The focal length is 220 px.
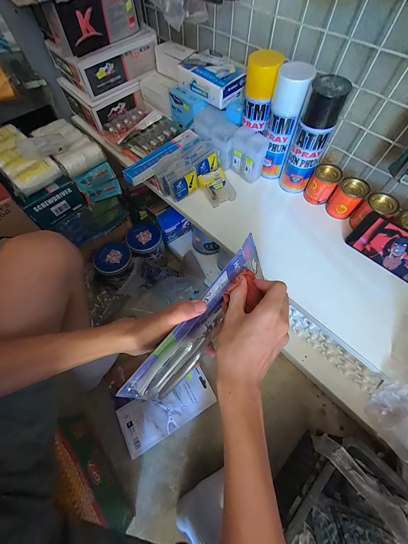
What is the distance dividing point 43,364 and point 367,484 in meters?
0.612

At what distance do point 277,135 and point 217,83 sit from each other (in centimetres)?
17.2

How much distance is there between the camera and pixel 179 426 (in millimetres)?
614

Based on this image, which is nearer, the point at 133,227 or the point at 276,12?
the point at 276,12

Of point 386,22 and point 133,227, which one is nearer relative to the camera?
point 386,22

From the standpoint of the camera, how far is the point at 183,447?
0.603 meters

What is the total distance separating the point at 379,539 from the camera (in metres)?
0.387

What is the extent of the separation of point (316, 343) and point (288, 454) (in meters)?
0.300

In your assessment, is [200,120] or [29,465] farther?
[200,120]

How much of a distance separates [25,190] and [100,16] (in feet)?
1.329

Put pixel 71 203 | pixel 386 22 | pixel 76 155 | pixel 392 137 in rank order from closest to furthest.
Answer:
pixel 386 22 → pixel 392 137 → pixel 76 155 → pixel 71 203

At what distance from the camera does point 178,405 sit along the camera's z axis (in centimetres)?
63.6

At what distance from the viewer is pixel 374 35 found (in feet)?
1.182

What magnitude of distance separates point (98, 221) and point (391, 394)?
74.2cm

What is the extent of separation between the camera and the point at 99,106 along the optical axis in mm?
568

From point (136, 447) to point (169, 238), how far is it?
2.027 feet

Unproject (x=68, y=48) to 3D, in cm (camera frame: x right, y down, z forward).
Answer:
(-30.5, -50.4, 50.7)

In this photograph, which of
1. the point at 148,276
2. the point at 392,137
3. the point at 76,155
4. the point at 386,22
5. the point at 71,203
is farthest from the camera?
the point at 148,276

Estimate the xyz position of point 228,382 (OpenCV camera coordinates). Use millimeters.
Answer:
(26, 117, 238)

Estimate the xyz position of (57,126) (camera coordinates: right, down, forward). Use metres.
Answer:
(-0.362, -0.360, 0.555)

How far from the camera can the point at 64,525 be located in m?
0.337

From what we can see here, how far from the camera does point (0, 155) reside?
0.494 metres

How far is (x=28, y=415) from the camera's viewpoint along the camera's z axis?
341mm
